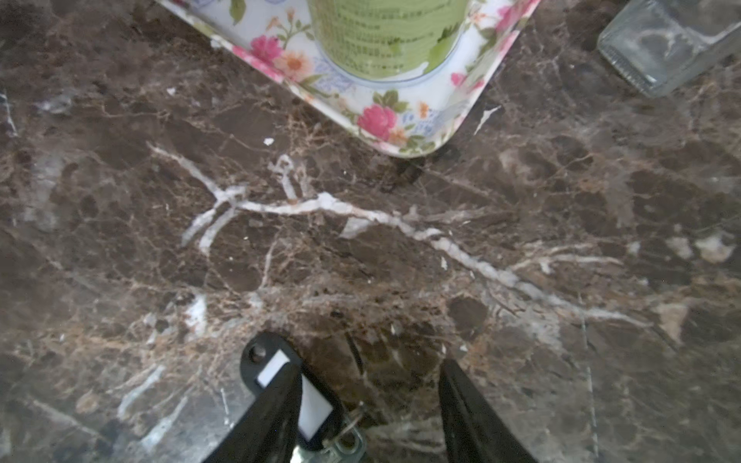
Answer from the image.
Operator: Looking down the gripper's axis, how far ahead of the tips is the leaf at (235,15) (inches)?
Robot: 3.8 in
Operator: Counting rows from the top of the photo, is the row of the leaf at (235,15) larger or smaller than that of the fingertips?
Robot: smaller
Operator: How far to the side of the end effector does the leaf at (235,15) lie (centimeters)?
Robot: left by 6.4 cm
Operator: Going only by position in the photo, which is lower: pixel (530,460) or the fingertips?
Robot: pixel (530,460)
